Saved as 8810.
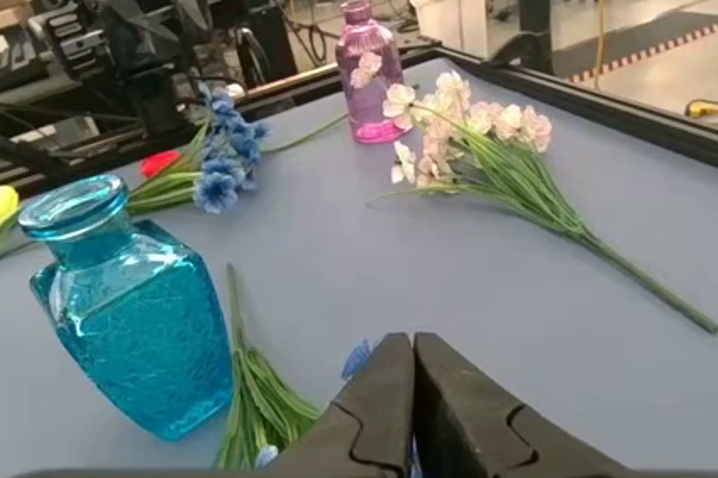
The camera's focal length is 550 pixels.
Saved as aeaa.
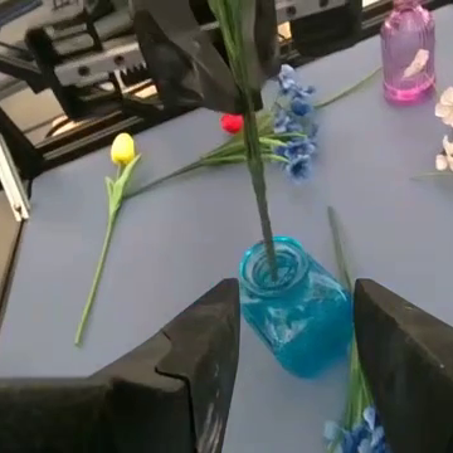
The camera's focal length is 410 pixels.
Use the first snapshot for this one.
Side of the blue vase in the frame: left.
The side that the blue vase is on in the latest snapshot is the right.
